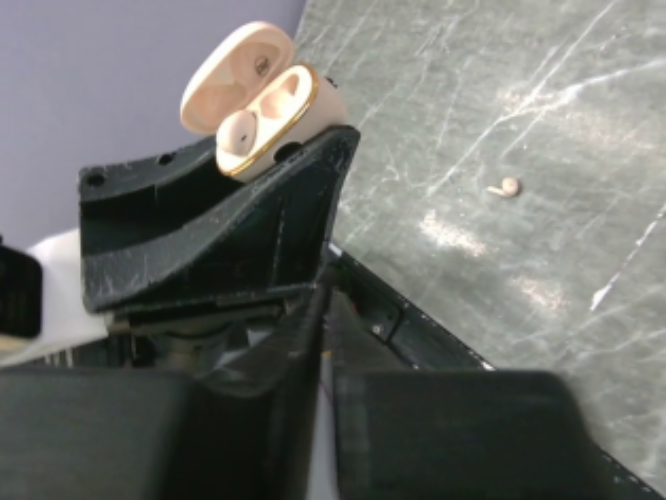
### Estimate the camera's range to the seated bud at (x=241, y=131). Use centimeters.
Maybe 15.5 centimetres.

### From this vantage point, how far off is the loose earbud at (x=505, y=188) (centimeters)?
Roughly 39.7 centimetres.

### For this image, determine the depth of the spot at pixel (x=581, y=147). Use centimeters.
Maybe 36.2 centimetres.

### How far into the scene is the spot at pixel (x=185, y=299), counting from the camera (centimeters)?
17.4 centimetres or so.

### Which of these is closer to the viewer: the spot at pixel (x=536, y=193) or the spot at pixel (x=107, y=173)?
The spot at pixel (x=107, y=173), by the look of it.

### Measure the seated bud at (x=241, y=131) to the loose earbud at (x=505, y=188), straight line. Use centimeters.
About 31.3 centimetres apart.

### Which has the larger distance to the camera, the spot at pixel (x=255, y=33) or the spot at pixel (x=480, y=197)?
The spot at pixel (x=480, y=197) is the more distant one.

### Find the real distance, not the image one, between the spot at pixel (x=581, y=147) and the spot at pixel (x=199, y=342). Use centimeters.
That's roughly 35.3 centimetres.

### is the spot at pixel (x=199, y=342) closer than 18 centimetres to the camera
Nope

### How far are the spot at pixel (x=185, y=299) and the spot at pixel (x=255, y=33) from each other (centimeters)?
Approximately 10.8 centimetres.

